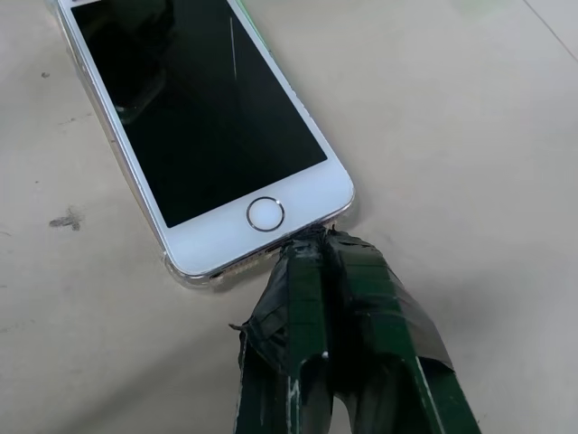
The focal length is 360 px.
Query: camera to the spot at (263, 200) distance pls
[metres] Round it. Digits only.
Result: 0.10
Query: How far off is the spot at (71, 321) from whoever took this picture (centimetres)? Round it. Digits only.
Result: 9
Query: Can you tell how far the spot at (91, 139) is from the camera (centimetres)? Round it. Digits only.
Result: 10
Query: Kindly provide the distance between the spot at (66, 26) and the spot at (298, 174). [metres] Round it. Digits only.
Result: 0.08
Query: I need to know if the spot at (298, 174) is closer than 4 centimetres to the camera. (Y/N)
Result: N
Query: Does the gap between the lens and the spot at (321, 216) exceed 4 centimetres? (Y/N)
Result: Y
